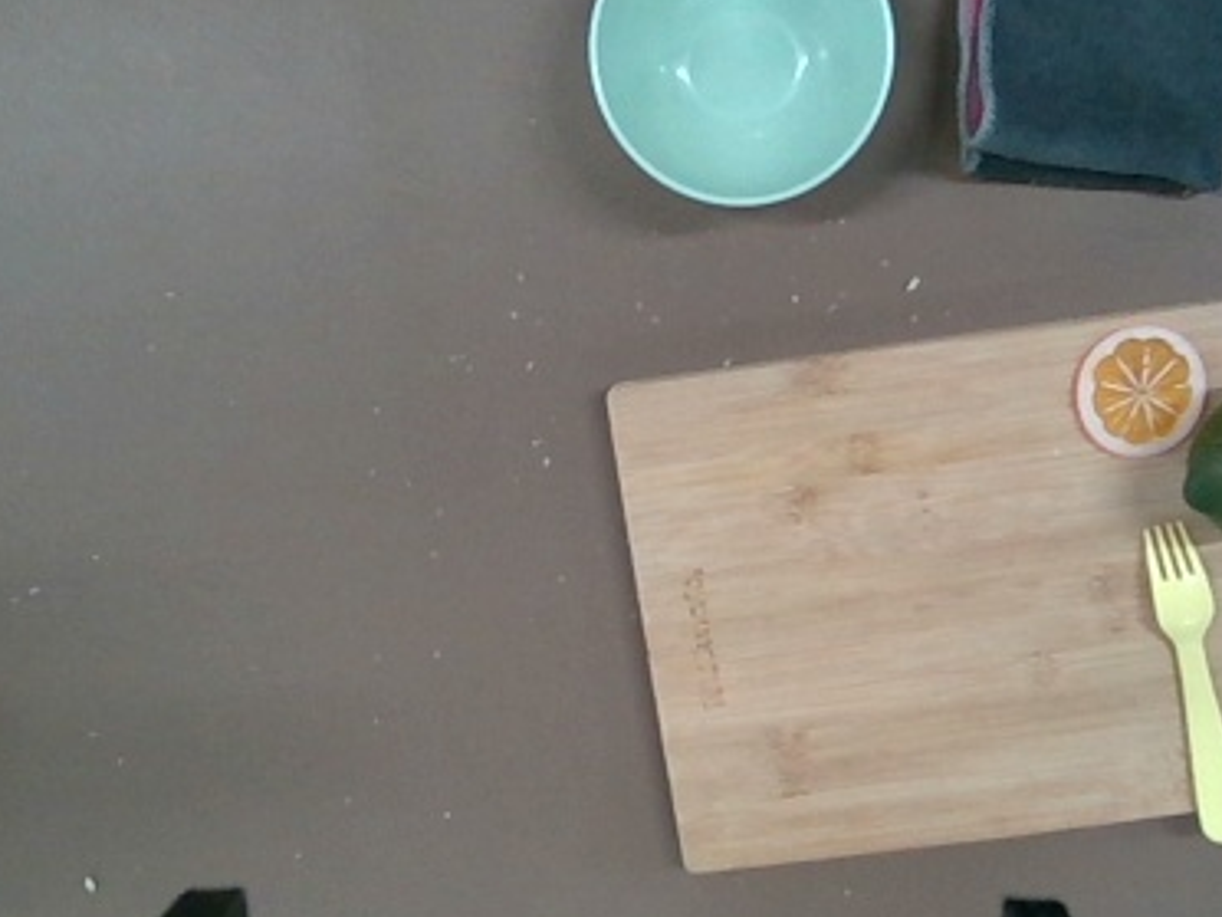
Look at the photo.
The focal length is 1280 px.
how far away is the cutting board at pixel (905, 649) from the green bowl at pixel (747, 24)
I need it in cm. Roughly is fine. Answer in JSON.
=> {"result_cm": 28}
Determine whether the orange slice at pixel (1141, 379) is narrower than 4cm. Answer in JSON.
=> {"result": false}
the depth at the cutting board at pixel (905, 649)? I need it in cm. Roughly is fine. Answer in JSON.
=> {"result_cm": 58}
